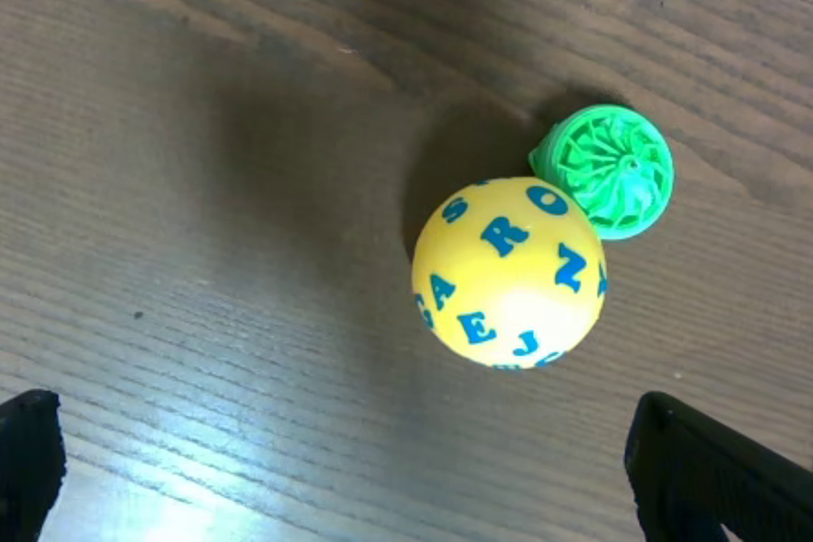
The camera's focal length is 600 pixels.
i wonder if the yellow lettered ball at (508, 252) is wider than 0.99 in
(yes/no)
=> Yes
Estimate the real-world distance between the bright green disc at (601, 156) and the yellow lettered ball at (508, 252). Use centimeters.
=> 6.9 cm
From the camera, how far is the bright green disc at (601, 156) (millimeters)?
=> 220 mm
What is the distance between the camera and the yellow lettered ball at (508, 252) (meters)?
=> 0.181 m
